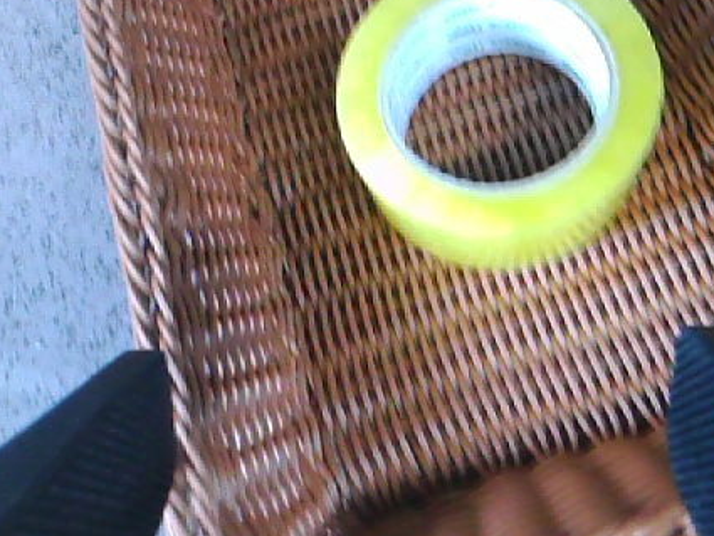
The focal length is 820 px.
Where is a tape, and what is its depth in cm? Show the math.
Pixel: (536, 5)
Edge pixels: (354, 30), (636, 177)
Apparent size = √((636 − 354)² + (177 − 30)²) = 318 px
True size ≈ 11.2 cm
Distance from the camera = focal length × true size ÷ apparent size = 820 × 11.2 ÷ 318 = 28.9 cm
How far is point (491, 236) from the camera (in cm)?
26.9
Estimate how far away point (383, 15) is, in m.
0.30
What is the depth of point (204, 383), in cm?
26.5
